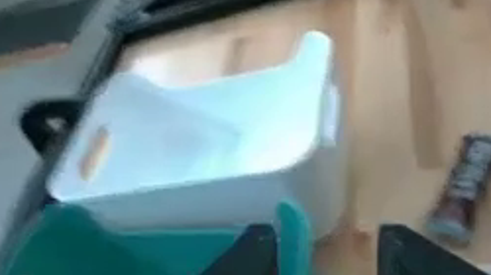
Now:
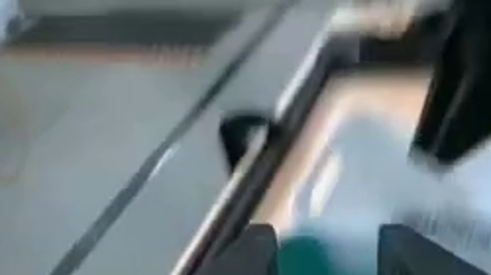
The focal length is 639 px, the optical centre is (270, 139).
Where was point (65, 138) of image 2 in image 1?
out of view
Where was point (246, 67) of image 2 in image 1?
hidden
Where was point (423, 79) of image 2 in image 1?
[207, 29]
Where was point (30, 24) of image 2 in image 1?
out of view
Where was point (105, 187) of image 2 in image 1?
out of view
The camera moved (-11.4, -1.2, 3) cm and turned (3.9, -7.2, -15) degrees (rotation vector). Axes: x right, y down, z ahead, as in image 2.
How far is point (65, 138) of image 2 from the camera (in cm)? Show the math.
Same point in image 1: out of view, so can't triangulate
Estimated depth ≈ 261.4 cm
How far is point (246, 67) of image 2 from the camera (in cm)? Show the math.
Same point in image 1: hidden, so can't triangulate
Estimated depth ≈ 278.8 cm
